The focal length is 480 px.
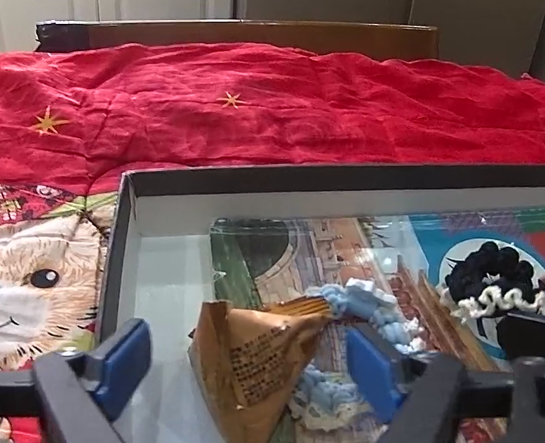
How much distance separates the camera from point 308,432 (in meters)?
0.163

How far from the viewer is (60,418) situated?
0.072m

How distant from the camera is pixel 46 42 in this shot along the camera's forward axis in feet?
1.518

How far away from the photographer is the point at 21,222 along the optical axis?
23.8cm

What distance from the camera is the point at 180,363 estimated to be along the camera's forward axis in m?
0.181

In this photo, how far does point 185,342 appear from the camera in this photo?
7.42 inches

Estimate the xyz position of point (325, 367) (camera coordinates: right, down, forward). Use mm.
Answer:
(21, 58, 184)

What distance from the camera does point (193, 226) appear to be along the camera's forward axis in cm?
23.2

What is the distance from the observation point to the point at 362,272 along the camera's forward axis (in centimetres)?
22.3

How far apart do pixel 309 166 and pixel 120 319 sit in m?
0.114

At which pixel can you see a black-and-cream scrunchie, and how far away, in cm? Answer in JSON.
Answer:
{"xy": [495, 278], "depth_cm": 19.3}

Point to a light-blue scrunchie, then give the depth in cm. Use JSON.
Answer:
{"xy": [362, 304], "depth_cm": 19.3}

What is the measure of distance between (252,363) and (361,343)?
36mm

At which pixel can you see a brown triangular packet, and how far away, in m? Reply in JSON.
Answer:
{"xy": [253, 372], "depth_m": 0.145}

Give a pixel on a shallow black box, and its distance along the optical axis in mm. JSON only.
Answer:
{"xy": [388, 176], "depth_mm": 242}

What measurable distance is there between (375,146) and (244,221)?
0.126 metres

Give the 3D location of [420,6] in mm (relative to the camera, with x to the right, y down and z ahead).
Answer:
(406, -580, 1171)

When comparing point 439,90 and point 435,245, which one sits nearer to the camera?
point 435,245

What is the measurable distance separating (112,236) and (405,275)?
5.32 inches

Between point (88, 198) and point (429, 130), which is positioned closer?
point (88, 198)

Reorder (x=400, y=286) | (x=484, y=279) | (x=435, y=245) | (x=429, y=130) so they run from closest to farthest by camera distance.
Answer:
(x=484, y=279)
(x=400, y=286)
(x=435, y=245)
(x=429, y=130)
